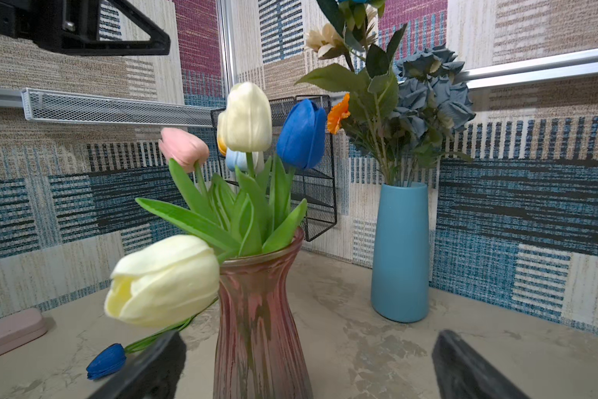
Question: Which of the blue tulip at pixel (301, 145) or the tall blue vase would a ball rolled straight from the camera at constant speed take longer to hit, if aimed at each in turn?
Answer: the tall blue vase

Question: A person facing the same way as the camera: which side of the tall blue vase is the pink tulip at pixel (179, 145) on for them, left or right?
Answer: left

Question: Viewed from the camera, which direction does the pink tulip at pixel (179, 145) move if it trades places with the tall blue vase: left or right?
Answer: right

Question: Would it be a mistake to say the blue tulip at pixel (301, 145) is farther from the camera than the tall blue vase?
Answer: yes

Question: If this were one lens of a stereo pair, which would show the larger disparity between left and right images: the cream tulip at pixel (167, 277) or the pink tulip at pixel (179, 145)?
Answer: the cream tulip

